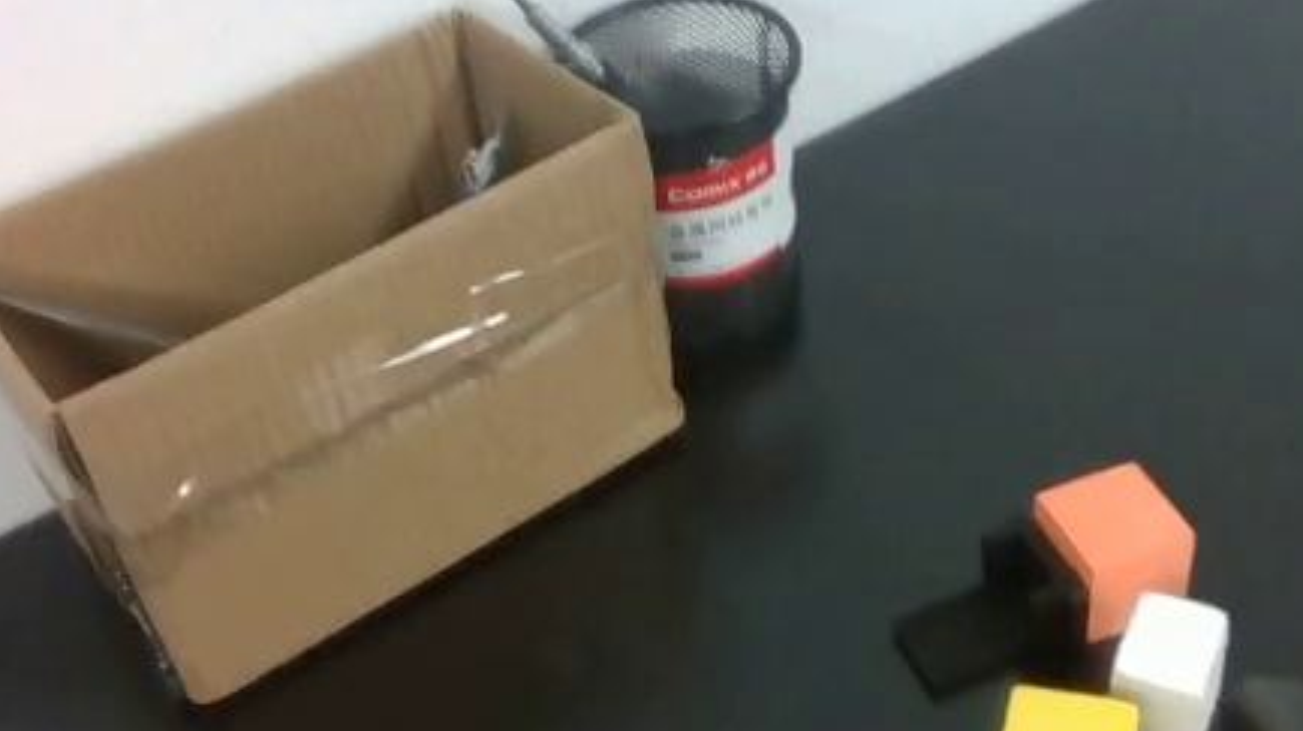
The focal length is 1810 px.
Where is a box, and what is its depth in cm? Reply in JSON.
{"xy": [308, 386], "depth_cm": 58.5}
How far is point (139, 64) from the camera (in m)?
0.663
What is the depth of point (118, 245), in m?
0.669
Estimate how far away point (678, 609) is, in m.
0.619
